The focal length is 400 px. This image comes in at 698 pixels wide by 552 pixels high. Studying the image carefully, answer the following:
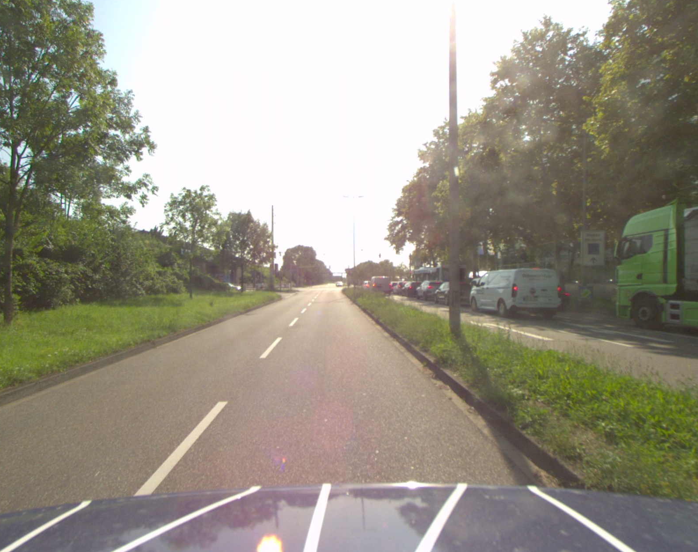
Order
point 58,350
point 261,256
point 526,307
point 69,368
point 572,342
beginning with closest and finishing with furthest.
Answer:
point 69,368 < point 58,350 < point 572,342 < point 526,307 < point 261,256

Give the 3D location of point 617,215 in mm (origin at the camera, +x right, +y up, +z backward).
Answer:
(14615, 3299, -22978)

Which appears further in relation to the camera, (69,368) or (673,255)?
(673,255)

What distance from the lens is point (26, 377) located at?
6043mm

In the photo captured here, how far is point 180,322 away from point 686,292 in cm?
1528

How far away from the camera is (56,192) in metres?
10.7

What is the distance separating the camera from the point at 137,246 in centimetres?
2323

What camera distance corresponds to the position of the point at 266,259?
38714 millimetres

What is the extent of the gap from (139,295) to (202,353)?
53.2ft

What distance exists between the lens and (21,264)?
13.0 m

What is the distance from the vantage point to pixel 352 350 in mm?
9331

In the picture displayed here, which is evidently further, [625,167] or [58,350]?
[625,167]

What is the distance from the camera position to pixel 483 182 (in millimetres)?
25776

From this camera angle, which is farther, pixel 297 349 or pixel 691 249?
pixel 691 249

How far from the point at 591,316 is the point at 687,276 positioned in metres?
7.51

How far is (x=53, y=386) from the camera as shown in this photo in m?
6.15

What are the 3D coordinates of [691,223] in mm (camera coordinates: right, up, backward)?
(9134, 1398, -11349)

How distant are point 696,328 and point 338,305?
16.9 metres

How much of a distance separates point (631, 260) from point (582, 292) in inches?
372

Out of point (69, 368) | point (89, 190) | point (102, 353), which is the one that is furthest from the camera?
point (89, 190)

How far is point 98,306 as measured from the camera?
55.7 feet

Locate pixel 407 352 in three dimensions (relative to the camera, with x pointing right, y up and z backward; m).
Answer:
(1.18, -1.63, -8.51)

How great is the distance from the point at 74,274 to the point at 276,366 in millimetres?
12865
